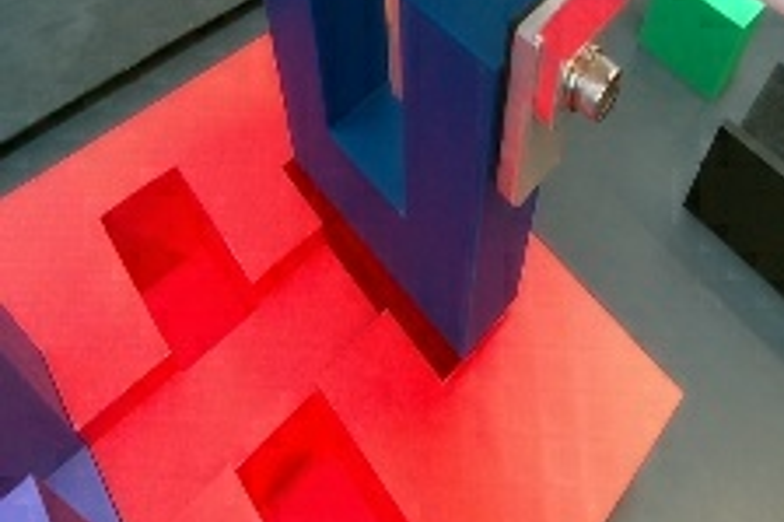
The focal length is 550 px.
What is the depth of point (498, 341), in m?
0.207
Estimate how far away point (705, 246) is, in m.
0.303
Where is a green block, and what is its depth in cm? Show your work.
Pixel: (698, 22)
Opposite edges: (652, 4), (743, 49)
Span in pixels = √((743 - 652)² + (49 - 4)²) = 102 px
Real span ≈ 6.0 cm
Depth = focal length · real span / span in pixels = 550 · 6.0 / 102 = 32.4 cm
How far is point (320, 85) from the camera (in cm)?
18.6
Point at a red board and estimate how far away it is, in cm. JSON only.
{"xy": [295, 485], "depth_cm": 22.0}
